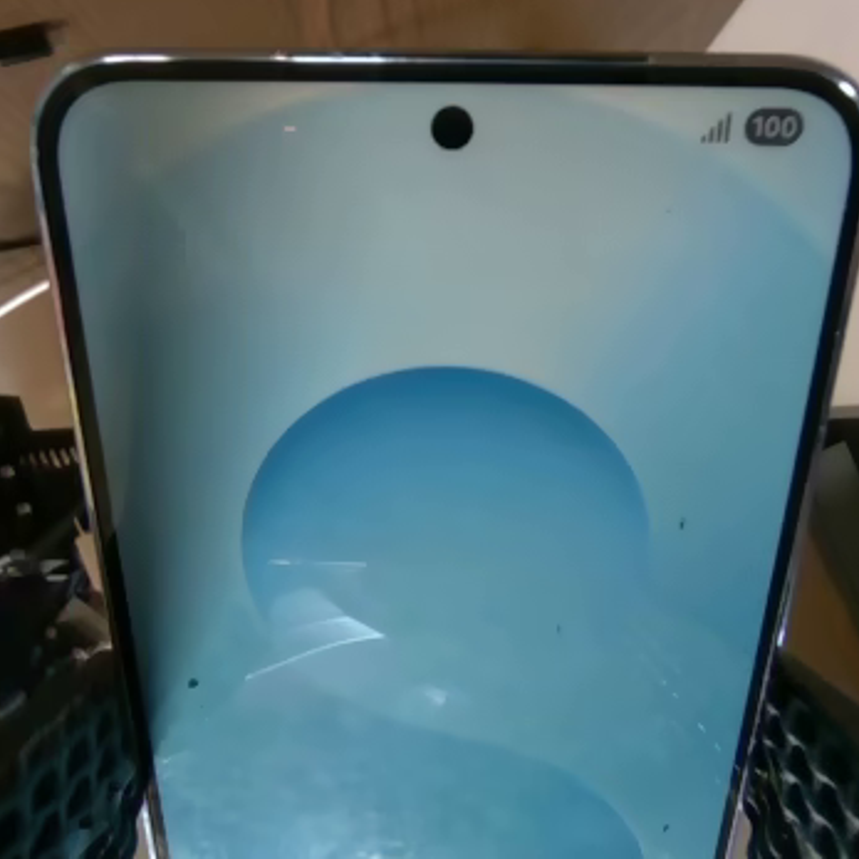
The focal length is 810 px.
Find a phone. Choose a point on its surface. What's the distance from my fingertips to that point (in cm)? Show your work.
Where the fingertips would meet: at (424, 700), depth ~ 9.5 cm
Phone: at (451, 280), depth ~ 6.9 cm
Forward = object depth - fingertip depth = 6.9 - 9.5 = -2.6 cm
Right of the fingertips ~ 0.3 cm
Down from the fingertips ~ -4.5 cm
Straight-line distance = sqrt(forward**2 + right**2 + down**2) = sqrt((-2.6)**2 + 0.3**2 + (-4.5)**2) = 5.2 cm
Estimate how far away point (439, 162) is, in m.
0.065
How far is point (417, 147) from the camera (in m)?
0.065
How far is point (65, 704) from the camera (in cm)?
8.1
